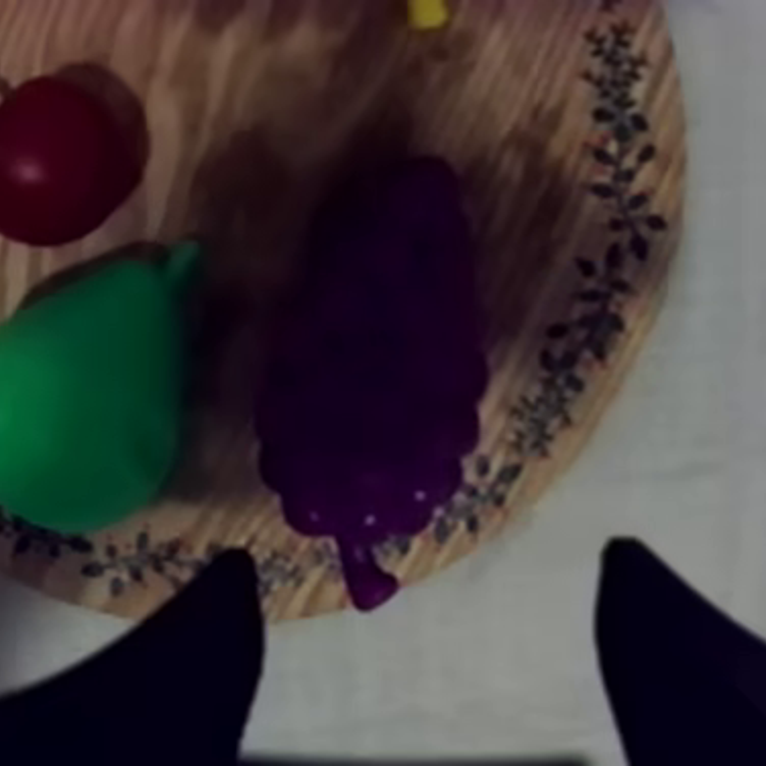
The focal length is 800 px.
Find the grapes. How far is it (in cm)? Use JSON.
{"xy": [373, 377], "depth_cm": 20.5}
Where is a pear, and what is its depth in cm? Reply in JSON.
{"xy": [78, 394], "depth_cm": 18.1}
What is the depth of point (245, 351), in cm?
24.0
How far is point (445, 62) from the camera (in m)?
0.226
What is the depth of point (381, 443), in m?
0.208
